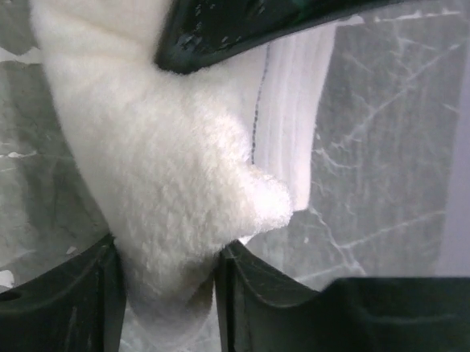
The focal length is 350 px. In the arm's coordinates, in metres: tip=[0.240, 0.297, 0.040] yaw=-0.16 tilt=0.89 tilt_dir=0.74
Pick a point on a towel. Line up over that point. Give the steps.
Towel: at (156, 124)
Spot straight below the gripper: (131, 216)
Error right in the picture ≈ -0.011 m, after correcting for the viewing angle (in raw pixels, the point is right of the landing spot)
Error up in the picture ≈ 0.047 m
Picture right, in the arm's axes = (cos(yaw), sin(yaw)) = (cos(-0.16), sin(-0.16)) = (0.987, -0.159)
Picture up, in the arm's axes = (-sin(yaw), cos(yaw)) = (0.159, 0.987)
Move = error right × picture right + error up × picture up = -0.011 × (0.987, -0.159) + 0.047 × (0.159, 0.987) = (-0.003, 0.048) m
Target = tip + move = (0.240, 0.297) + (-0.003, 0.048) = (0.237, 0.345) m
Distance to move = √((-0.003)² + 0.048²) = 0.048 m
Lined up before moving (within 0.02 m)? 0.048 ≥ 0.02, so no
